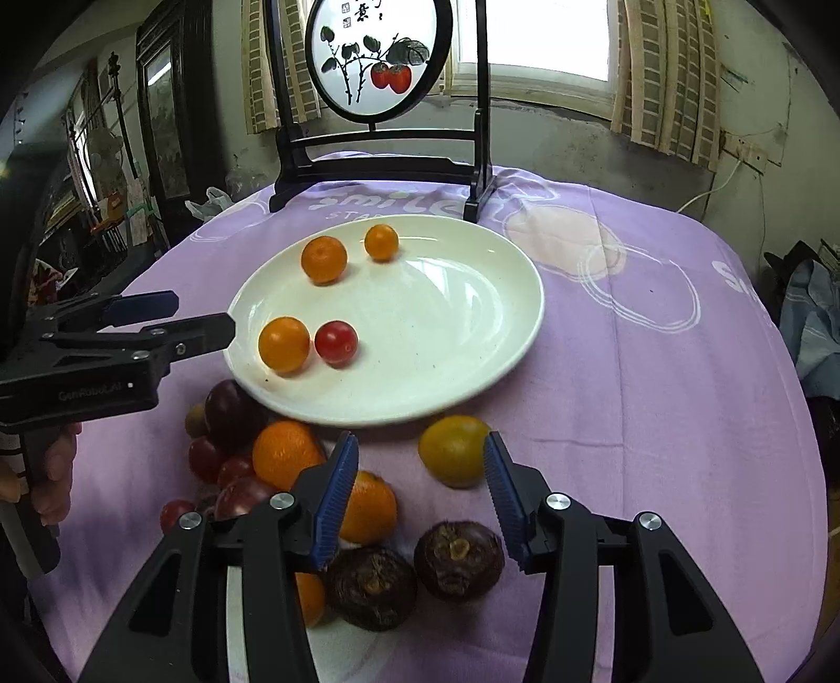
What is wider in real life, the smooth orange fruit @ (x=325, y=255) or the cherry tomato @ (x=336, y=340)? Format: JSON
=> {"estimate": "smooth orange fruit"}
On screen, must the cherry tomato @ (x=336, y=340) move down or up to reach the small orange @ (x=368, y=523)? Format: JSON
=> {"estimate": "down"}
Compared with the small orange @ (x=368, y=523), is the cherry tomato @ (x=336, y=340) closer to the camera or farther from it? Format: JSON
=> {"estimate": "farther"}
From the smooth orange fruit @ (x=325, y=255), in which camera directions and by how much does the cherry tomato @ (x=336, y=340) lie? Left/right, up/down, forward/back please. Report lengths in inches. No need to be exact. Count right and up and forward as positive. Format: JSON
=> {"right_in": 1, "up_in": -3, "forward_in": -3}
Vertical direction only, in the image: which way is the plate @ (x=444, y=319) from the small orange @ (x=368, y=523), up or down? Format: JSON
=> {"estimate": "up"}
